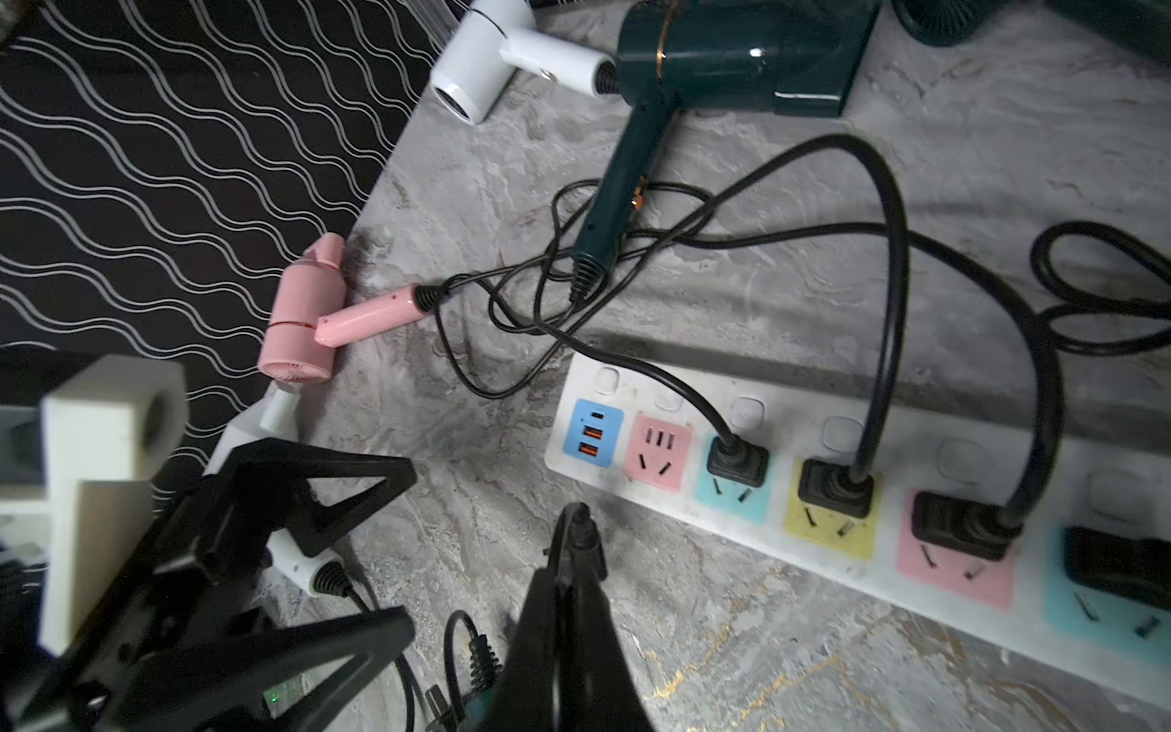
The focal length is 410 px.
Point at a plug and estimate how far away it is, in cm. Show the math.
Pixel: (827, 489)
Edge pixels: (829, 509), (843, 465)
Size in the image = √((843 − 829)² + (509 − 465)²) = 46 px
True size ≈ 2.0 cm
Depth = focal length × true size / size in the image = 410 × 2.0 / 46 = 17.8 cm
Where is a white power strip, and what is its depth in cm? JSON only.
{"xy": [628, 430], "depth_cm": 24.1}
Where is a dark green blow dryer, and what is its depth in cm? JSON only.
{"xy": [726, 54], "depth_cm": 26.8}
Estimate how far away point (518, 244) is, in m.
0.377
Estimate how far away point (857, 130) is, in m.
0.258
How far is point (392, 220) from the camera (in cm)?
48.9
